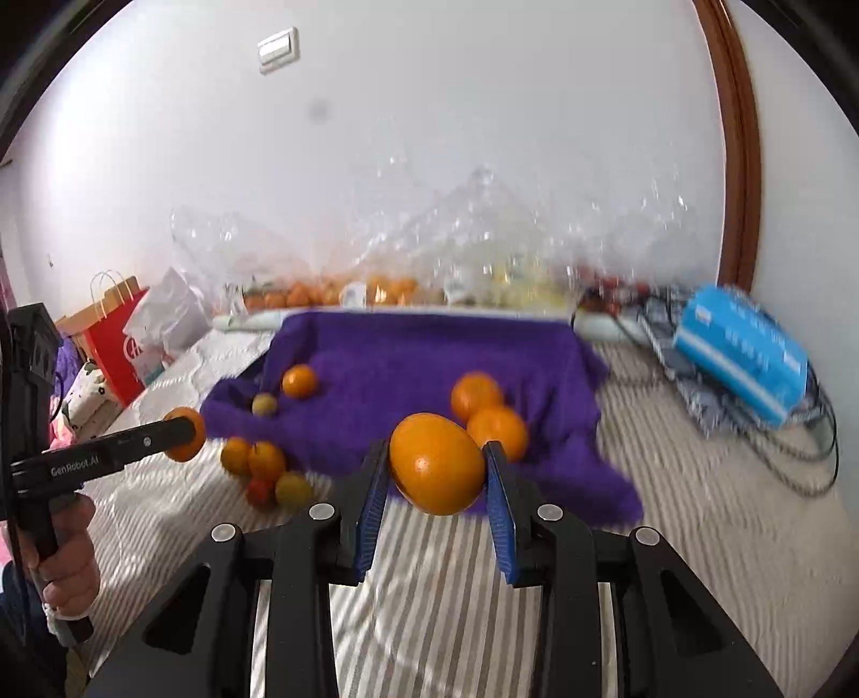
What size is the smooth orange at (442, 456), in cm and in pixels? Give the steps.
Actual size ≈ 2.9 cm
Edge pixels: (402, 492), (467, 435)
Size in the image = √((467 - 402)² + (492 - 435)²) = 86 px
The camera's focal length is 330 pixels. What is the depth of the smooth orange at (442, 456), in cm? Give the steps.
Distance from the camera = focal length × actual size / size in the image = 330 × 2.9 / 86 = 11.1 cm
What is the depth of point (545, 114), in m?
0.368
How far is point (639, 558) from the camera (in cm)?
5.6
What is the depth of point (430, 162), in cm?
44.1
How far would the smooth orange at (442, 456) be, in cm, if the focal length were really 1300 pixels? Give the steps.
Distance from the camera = focal length × actual size / size in the image = 1300 × 2.9 / 86 = 43.8 cm
